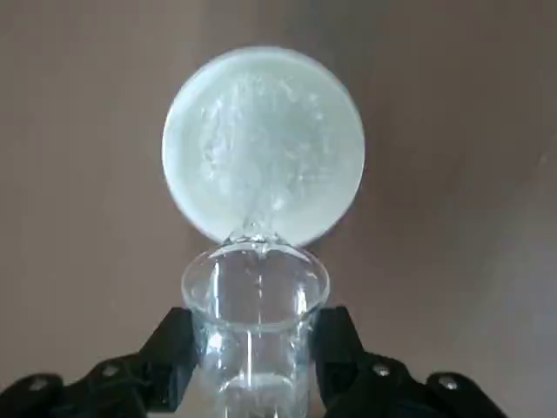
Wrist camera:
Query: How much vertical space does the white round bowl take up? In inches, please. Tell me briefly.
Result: Its top is 1.7 inches up.
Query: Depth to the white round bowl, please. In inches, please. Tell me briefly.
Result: Estimated at 8.1 inches.
